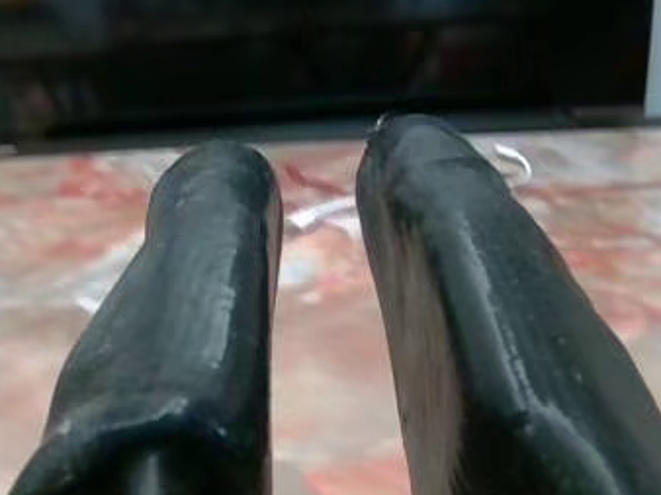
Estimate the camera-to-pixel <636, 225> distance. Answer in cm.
58.2

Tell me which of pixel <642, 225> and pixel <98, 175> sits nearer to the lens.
pixel <642, 225>

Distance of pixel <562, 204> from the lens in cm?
63.0

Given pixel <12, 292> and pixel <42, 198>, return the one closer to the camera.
pixel <12, 292>

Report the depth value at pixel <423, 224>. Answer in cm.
7.4

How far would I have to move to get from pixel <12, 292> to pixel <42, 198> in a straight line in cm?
24.0

